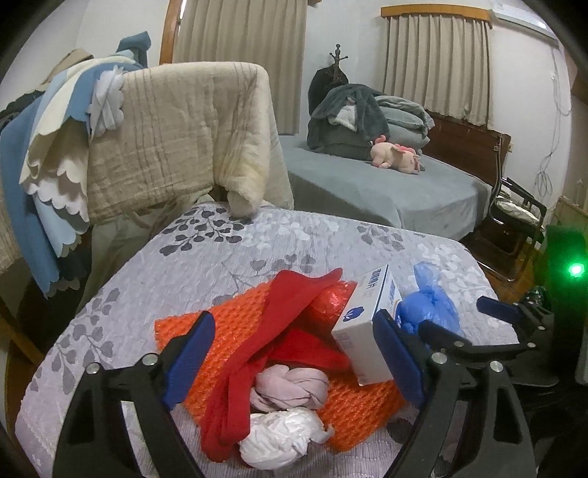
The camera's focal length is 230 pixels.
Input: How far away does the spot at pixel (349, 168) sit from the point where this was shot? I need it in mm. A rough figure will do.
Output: 946
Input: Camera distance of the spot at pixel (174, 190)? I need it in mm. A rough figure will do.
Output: 380
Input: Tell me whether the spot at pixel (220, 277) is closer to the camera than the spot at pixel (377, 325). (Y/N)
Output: N
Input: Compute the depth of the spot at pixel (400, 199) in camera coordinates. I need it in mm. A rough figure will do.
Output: 658
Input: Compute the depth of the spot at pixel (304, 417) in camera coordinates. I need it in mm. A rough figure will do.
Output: 104
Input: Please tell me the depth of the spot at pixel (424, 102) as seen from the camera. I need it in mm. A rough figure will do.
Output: 1816
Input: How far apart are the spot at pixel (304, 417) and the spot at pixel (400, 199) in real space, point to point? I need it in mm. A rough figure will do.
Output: 699
